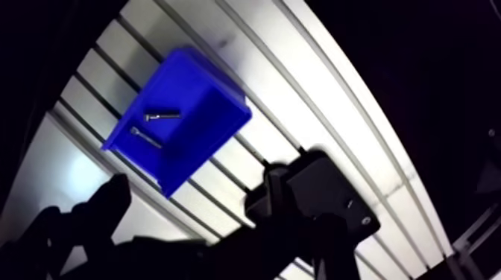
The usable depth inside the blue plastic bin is 2.8 inches.
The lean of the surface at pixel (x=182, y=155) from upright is 14°.
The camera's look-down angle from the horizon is 63°.
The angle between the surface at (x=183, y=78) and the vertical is 88°.
